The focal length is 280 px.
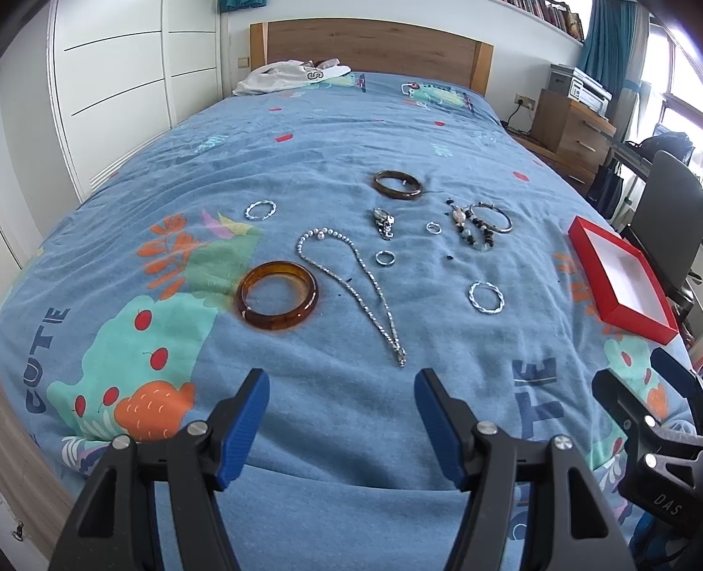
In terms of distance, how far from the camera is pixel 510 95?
1407 mm

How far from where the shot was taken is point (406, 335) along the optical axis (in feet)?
0.753

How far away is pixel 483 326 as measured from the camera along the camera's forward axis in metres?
0.237

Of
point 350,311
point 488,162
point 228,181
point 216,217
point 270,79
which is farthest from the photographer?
point 270,79

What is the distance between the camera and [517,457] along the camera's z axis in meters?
0.060

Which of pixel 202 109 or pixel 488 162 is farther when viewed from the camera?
pixel 202 109

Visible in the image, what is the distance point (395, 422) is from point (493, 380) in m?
0.094

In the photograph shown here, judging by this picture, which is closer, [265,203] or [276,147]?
[265,203]

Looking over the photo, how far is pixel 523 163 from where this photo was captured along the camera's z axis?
2.137ft

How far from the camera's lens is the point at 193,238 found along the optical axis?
297 millimetres

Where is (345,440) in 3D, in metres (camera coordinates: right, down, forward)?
(-0.004, 0.103, 0.166)

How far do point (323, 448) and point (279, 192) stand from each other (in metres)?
0.320

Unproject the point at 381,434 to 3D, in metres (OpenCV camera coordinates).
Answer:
(0.021, 0.101, 0.171)

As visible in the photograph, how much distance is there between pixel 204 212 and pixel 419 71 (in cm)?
176.0

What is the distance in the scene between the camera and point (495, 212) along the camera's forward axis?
380 millimetres

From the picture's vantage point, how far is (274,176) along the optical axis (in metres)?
0.385

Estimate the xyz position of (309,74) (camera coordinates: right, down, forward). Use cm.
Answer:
(-20.5, -108.9, 112.2)

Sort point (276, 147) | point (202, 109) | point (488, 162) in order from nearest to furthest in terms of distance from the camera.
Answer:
1. point (276, 147)
2. point (488, 162)
3. point (202, 109)

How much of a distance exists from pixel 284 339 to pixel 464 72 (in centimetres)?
198.5

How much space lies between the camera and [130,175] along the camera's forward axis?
0.472m

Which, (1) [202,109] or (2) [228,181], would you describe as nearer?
(2) [228,181]

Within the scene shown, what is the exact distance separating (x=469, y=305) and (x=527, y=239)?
0.603ft

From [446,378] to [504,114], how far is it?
213.2cm
